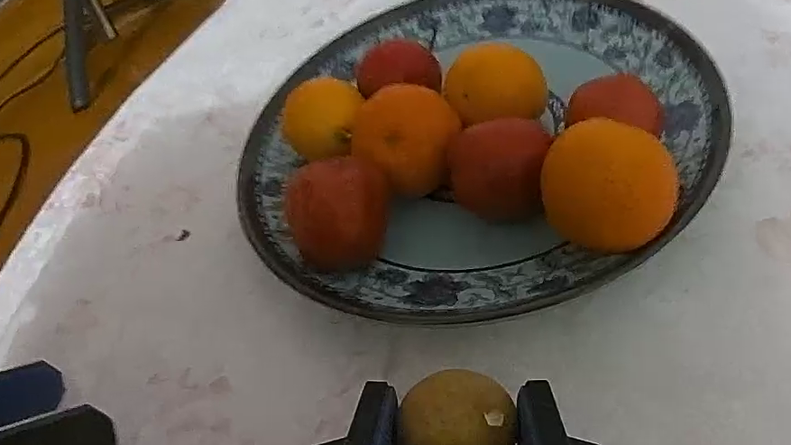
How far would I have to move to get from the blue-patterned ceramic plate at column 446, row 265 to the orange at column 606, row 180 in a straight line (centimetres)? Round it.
6 cm
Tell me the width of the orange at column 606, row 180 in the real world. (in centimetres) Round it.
3 cm
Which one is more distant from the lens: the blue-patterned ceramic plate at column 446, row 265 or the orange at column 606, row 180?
the blue-patterned ceramic plate
